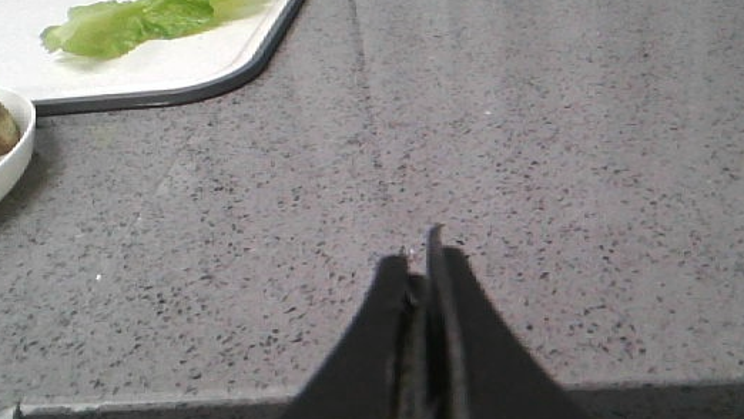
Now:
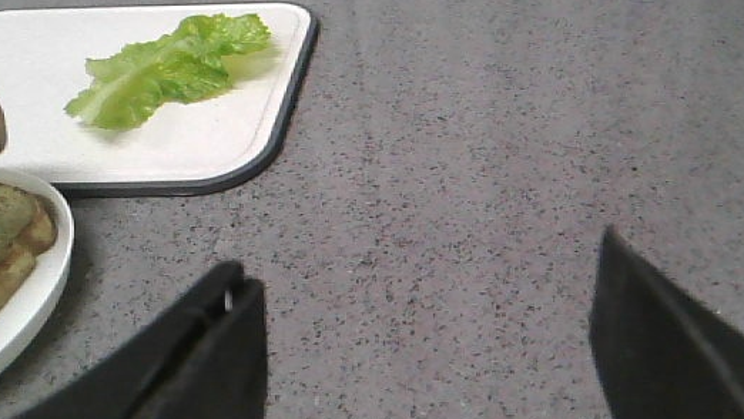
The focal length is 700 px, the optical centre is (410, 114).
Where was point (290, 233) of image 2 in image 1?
[271, 126]
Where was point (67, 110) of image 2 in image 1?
[45, 41]
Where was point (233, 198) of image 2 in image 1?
[211, 105]
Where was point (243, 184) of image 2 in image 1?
[223, 94]
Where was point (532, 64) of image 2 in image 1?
out of view
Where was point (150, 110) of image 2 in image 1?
[131, 44]
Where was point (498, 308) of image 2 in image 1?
[498, 166]
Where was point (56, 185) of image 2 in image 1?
[25, 104]
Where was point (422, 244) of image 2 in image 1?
[415, 124]
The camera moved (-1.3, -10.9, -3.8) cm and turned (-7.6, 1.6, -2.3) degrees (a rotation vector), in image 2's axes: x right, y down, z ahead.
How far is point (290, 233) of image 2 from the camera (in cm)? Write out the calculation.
In image 1: (271, 126)
Lens distortion: small
Corrected for the turn = (271, 126) rotated by (7.6, -1.6, 2.3) degrees = (251, 27)
Shift in y = 27 - 233 = -206 px
Pixels from centre = 27 - 114 = -87 px
Depth = (focal length · move down - pixels from centre · move ahead) / shift = (700 · (-10.9) - (-87) · (-3.8)) / (-206) = (-7630 - 330.6) / (-206) = -7960.6 / (-206) = 38.6 cm
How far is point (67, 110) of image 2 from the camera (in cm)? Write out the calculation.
In image 1: (45, 41)
Lens distortion: small
Corrected for the turn = (45, 41) rotated by (7.6, -1.6, 2.3) degrees = (16, -72)
Shift in y = -72 - 110 = -182 px
Pixels from centre = -72 - 114 = -186 px
Depth = (focal length · move down - pixels from centre · move ahead) / shift = (700 · (-10.9) - (-186) · (-3.8)) / (-182) = (-7630 - 706.8) / (-182) = -8336.8 / (-182) = 45.8 cm
